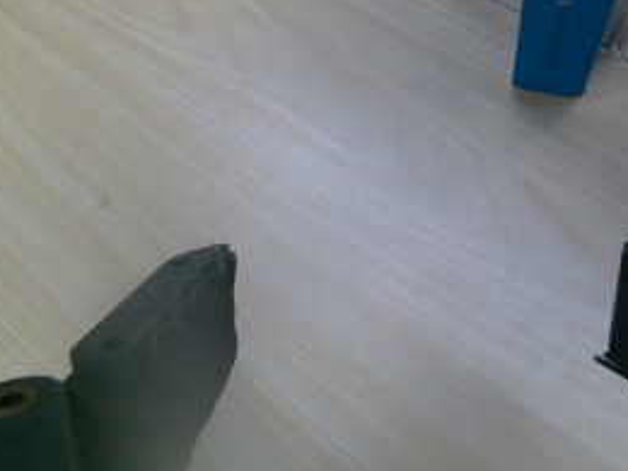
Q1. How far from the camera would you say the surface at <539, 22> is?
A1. 17.0 cm

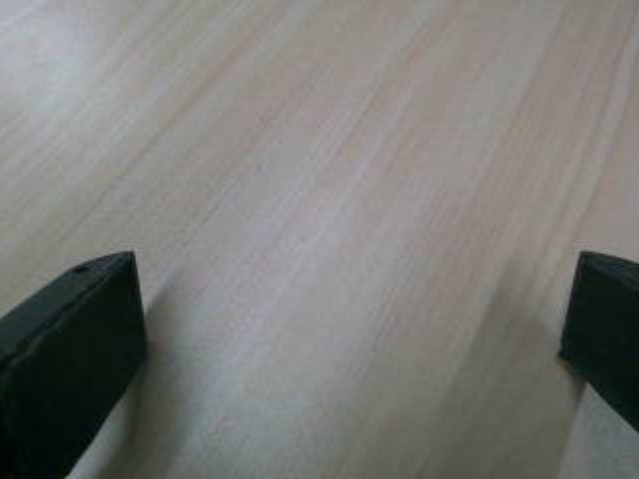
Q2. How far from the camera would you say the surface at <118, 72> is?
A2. 13.8 cm

